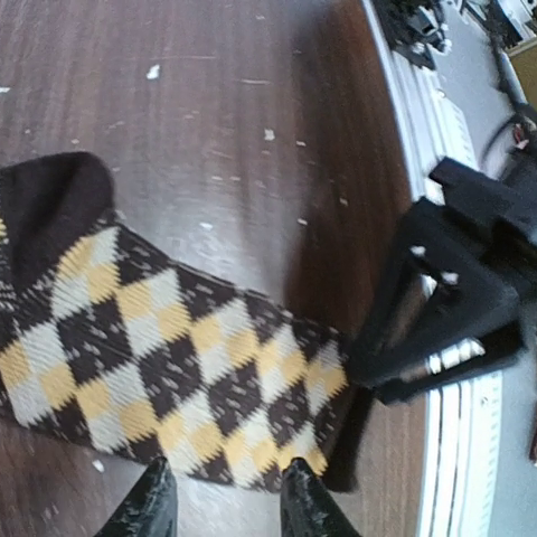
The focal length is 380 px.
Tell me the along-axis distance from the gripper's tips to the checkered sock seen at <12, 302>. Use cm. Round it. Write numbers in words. Three centimetres.
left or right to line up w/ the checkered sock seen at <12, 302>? Left.
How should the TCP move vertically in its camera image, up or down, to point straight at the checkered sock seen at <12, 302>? Up.
